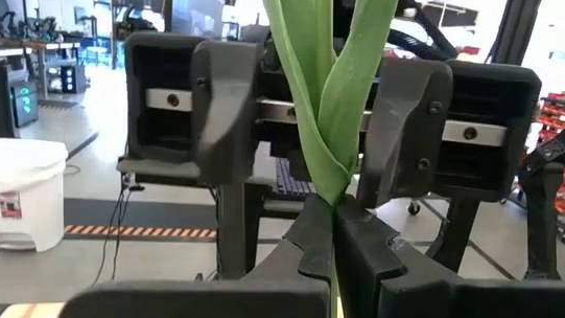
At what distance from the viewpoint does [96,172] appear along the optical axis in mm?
3171

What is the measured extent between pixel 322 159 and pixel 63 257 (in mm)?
2467

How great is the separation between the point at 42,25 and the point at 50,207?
3068mm

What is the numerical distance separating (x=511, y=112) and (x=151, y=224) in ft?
8.774

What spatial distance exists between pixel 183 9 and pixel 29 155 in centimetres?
190.1

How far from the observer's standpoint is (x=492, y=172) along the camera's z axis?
0.149 meters

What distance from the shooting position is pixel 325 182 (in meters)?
0.101

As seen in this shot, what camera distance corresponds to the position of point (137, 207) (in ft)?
9.021

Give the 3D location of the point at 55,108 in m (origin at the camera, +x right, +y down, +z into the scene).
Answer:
(-3.052, -0.684, 4.688)

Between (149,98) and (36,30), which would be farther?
(36,30)

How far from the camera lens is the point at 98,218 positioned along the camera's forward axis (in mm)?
2533

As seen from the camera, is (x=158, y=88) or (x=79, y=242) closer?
(x=158, y=88)

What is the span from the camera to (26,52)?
3.846 metres

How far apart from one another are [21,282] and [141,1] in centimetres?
347.3

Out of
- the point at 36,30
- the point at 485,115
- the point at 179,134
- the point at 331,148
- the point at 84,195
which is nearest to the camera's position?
the point at 331,148

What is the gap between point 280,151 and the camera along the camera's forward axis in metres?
0.165

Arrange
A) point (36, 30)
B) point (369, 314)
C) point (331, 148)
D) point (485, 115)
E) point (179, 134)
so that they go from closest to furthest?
point (369, 314) < point (331, 148) < point (485, 115) < point (179, 134) < point (36, 30)

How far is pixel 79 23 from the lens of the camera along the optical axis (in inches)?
168.90

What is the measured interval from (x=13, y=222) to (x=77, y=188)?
0.770 metres

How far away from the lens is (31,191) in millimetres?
2079

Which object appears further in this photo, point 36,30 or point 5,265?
point 36,30

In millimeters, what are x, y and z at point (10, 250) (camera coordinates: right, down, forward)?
(-1628, 549, 2103)

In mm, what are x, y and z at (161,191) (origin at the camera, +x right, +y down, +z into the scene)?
(-1072, 292, 3061)
